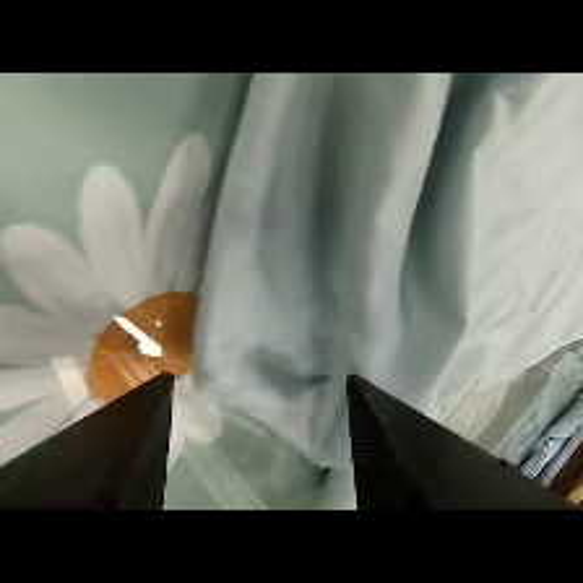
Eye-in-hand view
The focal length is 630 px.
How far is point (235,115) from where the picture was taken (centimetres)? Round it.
15 cm

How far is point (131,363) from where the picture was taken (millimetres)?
173 mm

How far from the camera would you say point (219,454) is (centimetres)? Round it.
23 cm

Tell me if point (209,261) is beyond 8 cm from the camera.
yes

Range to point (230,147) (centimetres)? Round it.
15 cm

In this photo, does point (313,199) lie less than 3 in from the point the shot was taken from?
no

